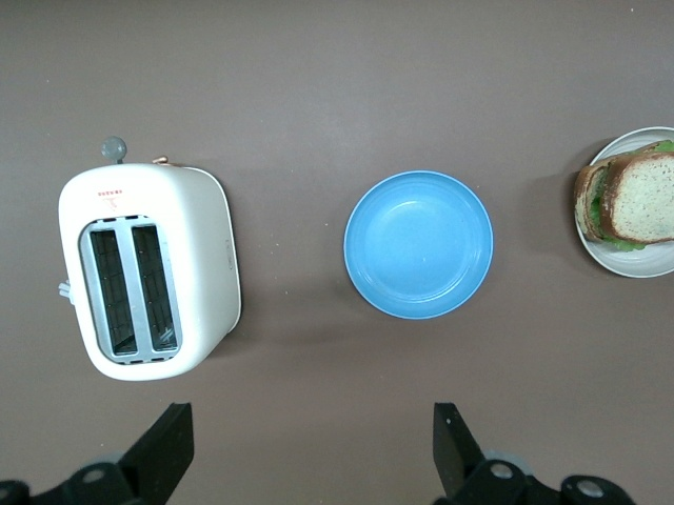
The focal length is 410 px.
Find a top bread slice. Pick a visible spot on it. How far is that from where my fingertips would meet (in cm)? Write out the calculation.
Where the fingertips would meet: at (314, 411), depth: about 16.4 cm
Top bread slice: at (637, 200), depth: about 48.5 cm
Ahead = object depth - fingertip depth = 48.5 - 16.4 = 32.1 cm
Right of the fingertips: about 36.7 cm
Down from the fingertips: about -13.0 cm
Distance = sqrt(ahead^2 + right^2 + down^2) = sqrt(32.1^2 + 36.7^2 + (-13.0)^2) = 50.5 cm
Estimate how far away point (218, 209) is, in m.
0.504
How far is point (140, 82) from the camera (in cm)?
52.7
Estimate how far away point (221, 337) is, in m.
0.489
